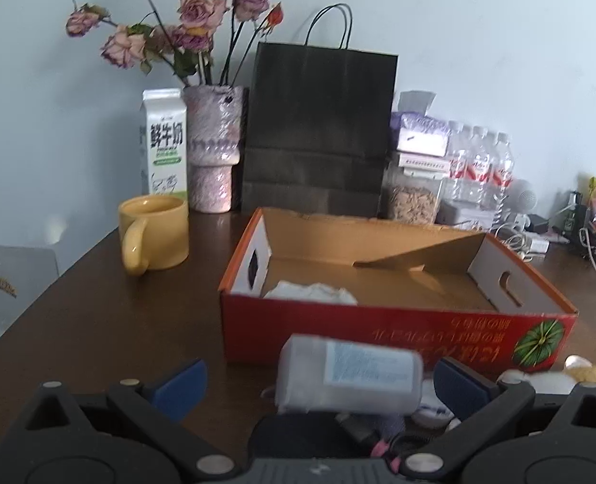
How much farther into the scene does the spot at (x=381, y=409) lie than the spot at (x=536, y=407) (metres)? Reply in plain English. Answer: About 0.113 meters further away.
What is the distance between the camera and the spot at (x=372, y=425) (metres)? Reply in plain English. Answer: Somewhere near 0.183 meters.
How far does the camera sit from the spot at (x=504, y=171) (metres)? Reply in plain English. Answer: I'd estimate 0.678 meters.
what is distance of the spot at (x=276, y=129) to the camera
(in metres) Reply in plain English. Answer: About 0.608 meters from the camera.
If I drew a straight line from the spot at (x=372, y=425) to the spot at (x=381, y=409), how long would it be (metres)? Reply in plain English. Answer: I'd say 0.011 meters.
